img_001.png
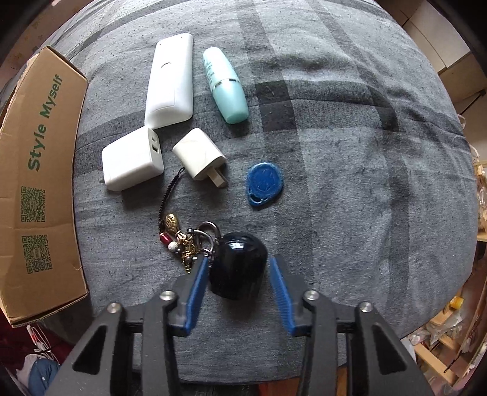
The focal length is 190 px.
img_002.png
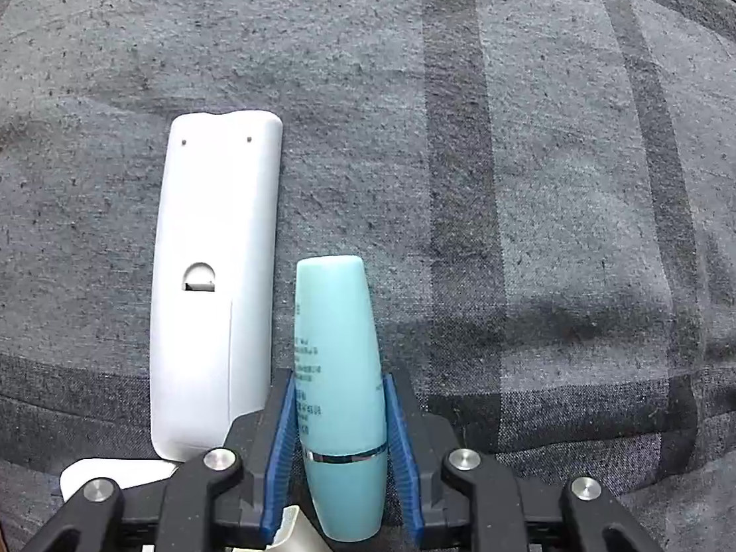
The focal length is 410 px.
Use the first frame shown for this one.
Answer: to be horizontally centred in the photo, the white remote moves right.
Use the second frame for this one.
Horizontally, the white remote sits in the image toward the left.
